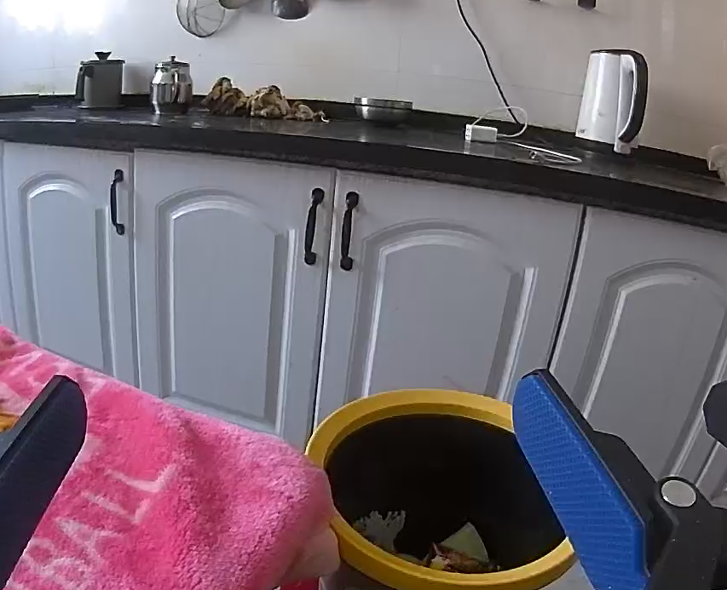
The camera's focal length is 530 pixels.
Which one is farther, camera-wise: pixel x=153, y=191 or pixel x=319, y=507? pixel x=153, y=191
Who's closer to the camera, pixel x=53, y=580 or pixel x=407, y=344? pixel x=53, y=580
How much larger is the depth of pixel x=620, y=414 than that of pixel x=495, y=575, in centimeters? 50.9
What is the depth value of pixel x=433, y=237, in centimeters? 81.9
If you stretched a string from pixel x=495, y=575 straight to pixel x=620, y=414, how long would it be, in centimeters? 62.5
